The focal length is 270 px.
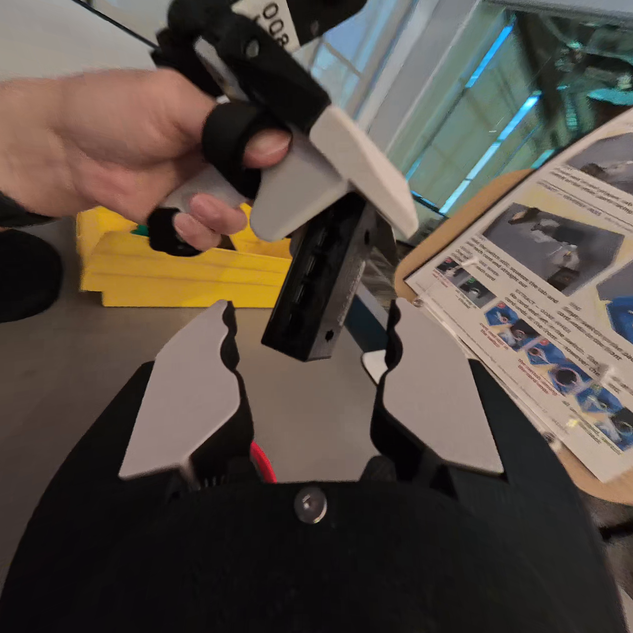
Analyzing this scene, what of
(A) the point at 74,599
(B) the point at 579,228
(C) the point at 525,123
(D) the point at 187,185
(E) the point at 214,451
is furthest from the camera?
(C) the point at 525,123

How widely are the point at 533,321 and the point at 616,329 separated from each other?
2.58 inches

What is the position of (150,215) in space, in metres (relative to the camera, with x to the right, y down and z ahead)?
(-0.098, -0.060, 0.160)

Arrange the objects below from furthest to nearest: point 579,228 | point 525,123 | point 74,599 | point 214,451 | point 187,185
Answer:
point 525,123 > point 579,228 > point 187,185 > point 214,451 > point 74,599

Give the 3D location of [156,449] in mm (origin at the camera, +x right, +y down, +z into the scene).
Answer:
(-37, 31, 63)

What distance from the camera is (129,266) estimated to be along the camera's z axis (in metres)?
0.261

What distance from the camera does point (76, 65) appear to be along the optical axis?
5.731 ft

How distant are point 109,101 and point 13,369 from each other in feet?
0.728

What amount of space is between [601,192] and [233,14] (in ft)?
1.344

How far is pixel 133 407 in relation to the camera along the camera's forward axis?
0.073 m

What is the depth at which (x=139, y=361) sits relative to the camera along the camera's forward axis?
26.7 cm

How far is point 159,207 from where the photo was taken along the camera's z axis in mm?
160

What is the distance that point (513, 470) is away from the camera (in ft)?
0.197

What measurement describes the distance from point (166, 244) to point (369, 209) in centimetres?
12.2

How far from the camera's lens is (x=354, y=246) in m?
0.124

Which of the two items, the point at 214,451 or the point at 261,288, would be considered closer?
the point at 214,451

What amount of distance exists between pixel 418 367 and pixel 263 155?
102 mm

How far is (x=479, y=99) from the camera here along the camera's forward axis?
12.114 ft

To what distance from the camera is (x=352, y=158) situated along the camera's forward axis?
0.100 metres

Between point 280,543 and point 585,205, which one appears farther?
point 585,205

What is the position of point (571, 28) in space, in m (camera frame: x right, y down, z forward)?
(2.380, -2.692, 2.546)

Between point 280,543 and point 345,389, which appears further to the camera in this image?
point 345,389

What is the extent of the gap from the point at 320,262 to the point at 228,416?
7.7cm
